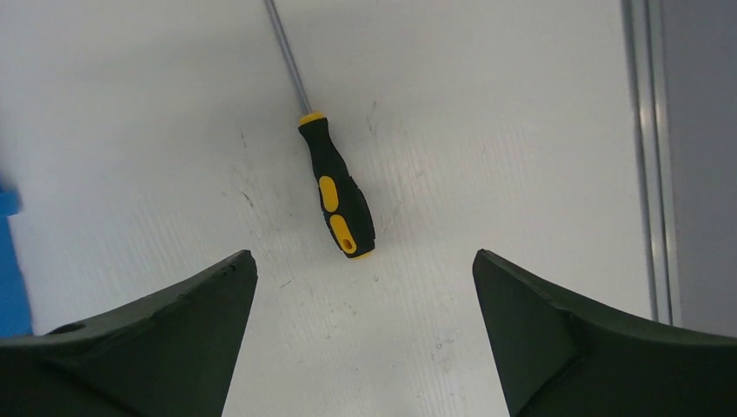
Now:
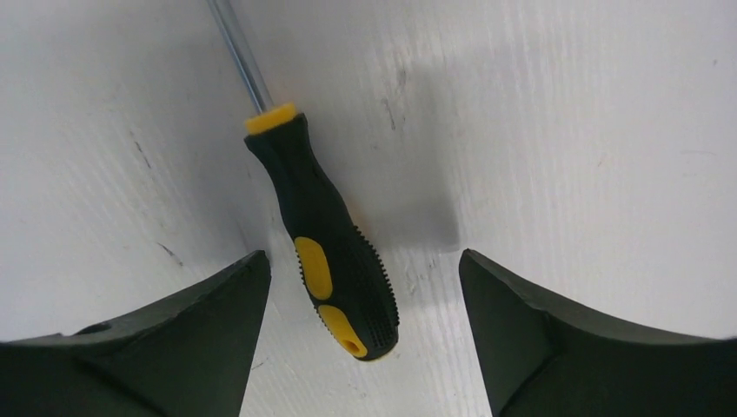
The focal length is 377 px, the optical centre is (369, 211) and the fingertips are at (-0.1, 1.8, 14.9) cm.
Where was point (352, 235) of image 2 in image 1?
[349, 180]
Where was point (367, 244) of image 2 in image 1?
[357, 187]
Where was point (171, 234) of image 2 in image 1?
[250, 186]
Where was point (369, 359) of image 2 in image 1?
[357, 255]
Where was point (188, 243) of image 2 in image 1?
[259, 192]
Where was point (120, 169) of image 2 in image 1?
[229, 148]
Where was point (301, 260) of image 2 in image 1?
[321, 191]
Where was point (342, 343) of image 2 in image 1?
[341, 241]
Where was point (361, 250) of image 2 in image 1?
[354, 188]
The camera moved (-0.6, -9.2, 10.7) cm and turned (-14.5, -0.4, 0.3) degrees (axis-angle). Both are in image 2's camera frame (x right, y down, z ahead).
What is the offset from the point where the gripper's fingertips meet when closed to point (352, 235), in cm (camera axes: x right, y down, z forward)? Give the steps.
In image 1: (349, 180)
Lens distortion: small
Without the rotation = (349, 180) rotated by (14.5, 0.4, -0.3) degrees = (350, 80)
Shift in y = 80 − 235 = -155 px
Pixels from centre = 80 − 211 = -131 px
Depth = (focal length × move down − pixels from centre × move ahead) / shift = (377 × (-9.2) − (-131) × 10.7) / (-155) = (-3468.4 − (-1401.7)) / (-155) = -2066.7 / (-155) = 13.3 cm
Right of the camera = (x − centre x) × depth / focal length = (352 − 369) × 13.3 / 377 = -0.6 cm
Down from the camera = (y − centre y) × depth / focal length = (235 − 211) × 13.3 / 377 = 0.8 cm
From the fingertips = (right, down, depth) − fingertips = (-0.6, 0.8, 13.3) − (-0.1, 1.8, 14.9) = (-0.5, -1.0, -1.6) cm
Would the fingertips close on that exact spot? maybe
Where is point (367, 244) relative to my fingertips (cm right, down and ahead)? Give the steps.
In image 1: (357, 187)
Lens distortion: small
Without the rotation = (357, 187) rotated by (14.5, 0.4, -0.3) degrees = (359, 88)
Shift in y = 88 − 244 = -156 px
Pixels from centre = 88 − 211 = -123 px
Depth = (focal length × move down − pixels from centre × move ahead) / shift = (377 × (-9.2) − (-123) × 10.7) / (-156) = (-3468.4 − (-1316.1)) / (-156) = -2152.3 / (-156) = 13.8 cm
Right of the camera = (x − centre x) × depth / focal length = (367 − 369) × 13.8 / 377 = -0.1 cm
Down from the camera = (y − centre y) × depth / focal length = (244 − 211) × 13.8 / 377 = 1.2 cm
From the fingertips = (right, down, depth) − fingertips = (-0.1, 1.2, 13.8) − (-0.1, 1.8, 14.9) = (0.0, -0.6, -1.1) cm
Would the fingertips close on that exact spot? maybe
